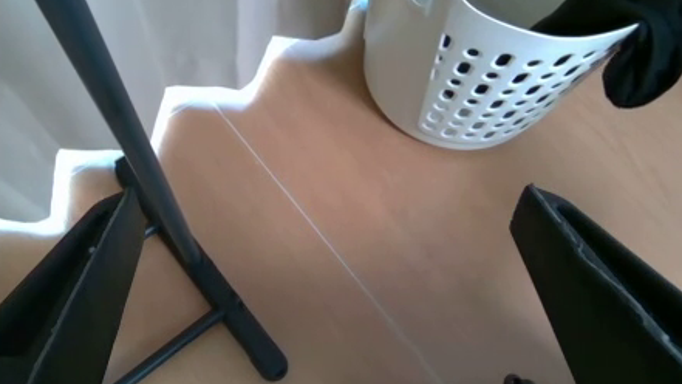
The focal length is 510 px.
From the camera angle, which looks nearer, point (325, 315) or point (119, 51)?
point (119, 51)

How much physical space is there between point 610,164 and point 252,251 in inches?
24.96

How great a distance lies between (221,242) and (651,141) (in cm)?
77.5

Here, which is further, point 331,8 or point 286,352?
point 331,8

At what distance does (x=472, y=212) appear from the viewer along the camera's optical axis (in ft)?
2.78

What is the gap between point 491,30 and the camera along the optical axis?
56.9 cm

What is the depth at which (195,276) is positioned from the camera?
716 millimetres

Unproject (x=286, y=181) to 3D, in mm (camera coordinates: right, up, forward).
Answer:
(-91, 16, 824)

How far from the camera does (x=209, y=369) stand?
69.2 centimetres

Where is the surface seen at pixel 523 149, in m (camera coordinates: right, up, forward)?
(0.311, 0.072, 0.911)

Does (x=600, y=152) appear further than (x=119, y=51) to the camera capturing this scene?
Yes

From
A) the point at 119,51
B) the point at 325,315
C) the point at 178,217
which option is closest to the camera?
the point at 178,217

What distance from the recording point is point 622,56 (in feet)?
2.08

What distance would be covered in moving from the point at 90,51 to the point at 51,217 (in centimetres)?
56.5

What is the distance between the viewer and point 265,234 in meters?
0.78

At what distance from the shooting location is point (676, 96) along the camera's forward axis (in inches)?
39.61

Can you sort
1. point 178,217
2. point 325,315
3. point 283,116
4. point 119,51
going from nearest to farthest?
point 178,217 < point 119,51 < point 325,315 < point 283,116

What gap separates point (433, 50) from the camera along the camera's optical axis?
2.099ft

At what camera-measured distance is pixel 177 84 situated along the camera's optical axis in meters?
0.82

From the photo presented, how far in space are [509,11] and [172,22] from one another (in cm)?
60.8

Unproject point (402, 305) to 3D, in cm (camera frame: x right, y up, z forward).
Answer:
(9.1, -17.3, 77.0)

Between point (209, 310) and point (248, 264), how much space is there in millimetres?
92

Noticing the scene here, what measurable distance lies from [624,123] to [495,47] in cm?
50.3
